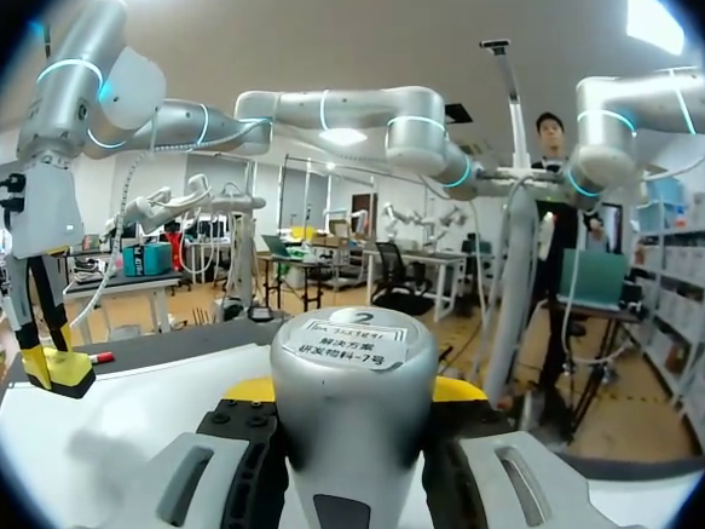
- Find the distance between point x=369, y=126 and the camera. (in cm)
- Roughly 51.0 centimeters
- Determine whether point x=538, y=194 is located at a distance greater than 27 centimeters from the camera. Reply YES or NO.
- YES
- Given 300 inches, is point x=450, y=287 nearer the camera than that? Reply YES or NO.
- YES
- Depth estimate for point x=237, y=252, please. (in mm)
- Roughly 1992 millimeters
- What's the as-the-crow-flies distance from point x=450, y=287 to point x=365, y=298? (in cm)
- Roughly 126.3 centimeters
